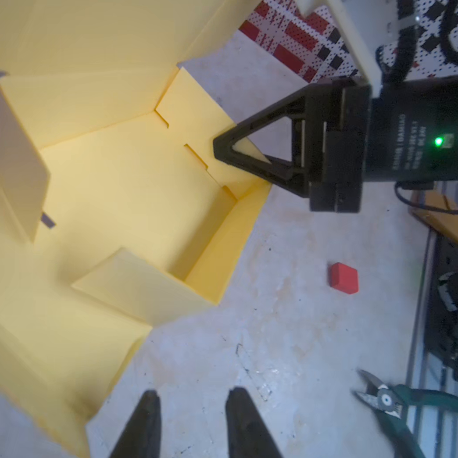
Query: How far ahead along the tool axis is the small red block from the TCP (cm)? Leave out the unit.
Result: 26.0
Query: How far is the small red block laterally from where the fingertips are (cm)? Leave out the unit. Positive means left.
Result: -19.4
